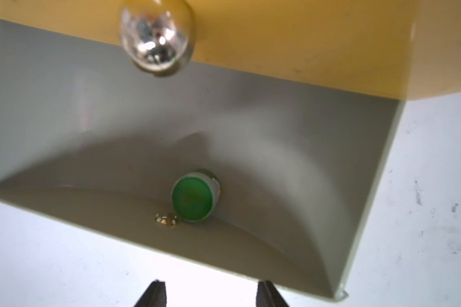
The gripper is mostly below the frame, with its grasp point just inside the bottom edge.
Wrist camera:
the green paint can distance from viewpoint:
15.3 centimeters
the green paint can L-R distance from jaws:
1.0 centimeters left
